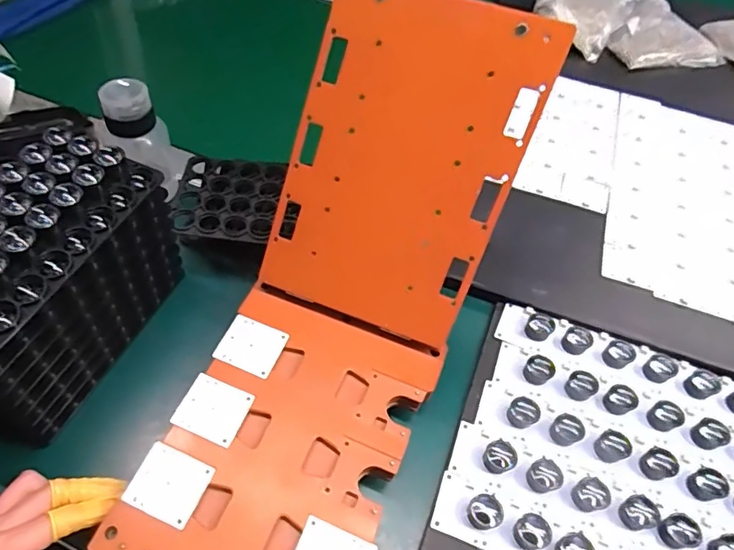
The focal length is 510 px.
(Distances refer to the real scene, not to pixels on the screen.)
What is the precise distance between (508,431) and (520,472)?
32 mm

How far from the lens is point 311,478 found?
1.128ft

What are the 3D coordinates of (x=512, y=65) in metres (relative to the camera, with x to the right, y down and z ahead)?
(0.093, -0.137, 0.367)

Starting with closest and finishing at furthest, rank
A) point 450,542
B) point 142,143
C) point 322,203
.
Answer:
1. point 450,542
2. point 322,203
3. point 142,143

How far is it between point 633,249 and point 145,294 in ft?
1.534

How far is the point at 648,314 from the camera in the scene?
502 mm

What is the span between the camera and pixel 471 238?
391 mm

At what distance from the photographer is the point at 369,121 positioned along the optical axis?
0.386 meters

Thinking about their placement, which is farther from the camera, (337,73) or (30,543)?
(337,73)

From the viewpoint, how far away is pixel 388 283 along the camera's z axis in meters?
0.409

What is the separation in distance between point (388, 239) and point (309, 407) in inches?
5.56

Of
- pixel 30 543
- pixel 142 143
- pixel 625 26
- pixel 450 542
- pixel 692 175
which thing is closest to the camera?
pixel 30 543

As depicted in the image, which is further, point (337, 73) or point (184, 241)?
point (184, 241)

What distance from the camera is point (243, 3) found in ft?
2.956

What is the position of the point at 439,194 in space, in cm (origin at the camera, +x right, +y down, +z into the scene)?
(5.0, -5.7, 38.6)

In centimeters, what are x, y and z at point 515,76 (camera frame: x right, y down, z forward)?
(9.5, -13.0, 36.7)

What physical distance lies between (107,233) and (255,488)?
8.06 inches

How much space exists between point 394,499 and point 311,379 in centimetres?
10.7

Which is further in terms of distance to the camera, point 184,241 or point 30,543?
point 184,241

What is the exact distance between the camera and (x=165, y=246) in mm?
425

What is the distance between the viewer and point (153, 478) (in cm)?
32.5

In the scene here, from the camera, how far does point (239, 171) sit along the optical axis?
0.495m

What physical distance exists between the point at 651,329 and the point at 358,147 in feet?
1.032
